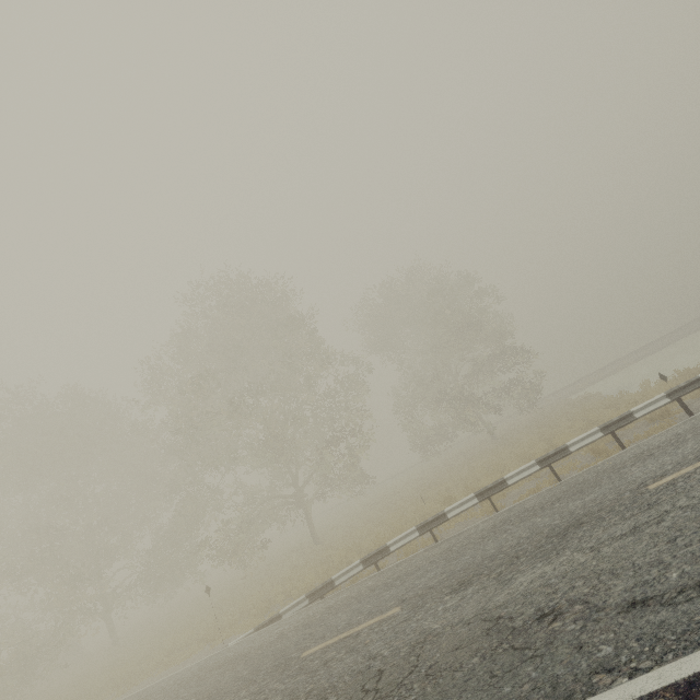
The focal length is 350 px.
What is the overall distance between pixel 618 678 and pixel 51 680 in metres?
31.2

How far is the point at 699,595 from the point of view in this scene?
369 cm

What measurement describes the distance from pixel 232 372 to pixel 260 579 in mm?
11857

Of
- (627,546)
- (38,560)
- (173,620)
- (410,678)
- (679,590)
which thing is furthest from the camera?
(173,620)

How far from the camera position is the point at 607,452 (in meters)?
10.7

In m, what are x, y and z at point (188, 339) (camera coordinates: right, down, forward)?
(-10.41, -0.67, 22.59)

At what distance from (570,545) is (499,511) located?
5137 mm

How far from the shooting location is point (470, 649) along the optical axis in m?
4.66

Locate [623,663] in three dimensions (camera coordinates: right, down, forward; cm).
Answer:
(266, 305, 340)

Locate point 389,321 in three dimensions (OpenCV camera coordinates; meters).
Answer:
(3.26, -2.37, 28.58)

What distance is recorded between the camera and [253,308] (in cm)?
2231

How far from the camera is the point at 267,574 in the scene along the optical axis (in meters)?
20.3

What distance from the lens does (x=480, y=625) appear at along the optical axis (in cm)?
504

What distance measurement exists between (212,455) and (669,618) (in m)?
22.8

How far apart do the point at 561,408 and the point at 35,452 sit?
112ft

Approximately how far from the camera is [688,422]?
9.09m

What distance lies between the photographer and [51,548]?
731 inches

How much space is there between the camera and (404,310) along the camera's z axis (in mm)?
29156

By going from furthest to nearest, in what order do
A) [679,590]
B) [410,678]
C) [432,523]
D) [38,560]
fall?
[38,560], [432,523], [410,678], [679,590]

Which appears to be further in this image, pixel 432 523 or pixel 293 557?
pixel 293 557

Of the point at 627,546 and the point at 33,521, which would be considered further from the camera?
the point at 33,521

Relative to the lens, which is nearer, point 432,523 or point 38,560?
point 432,523
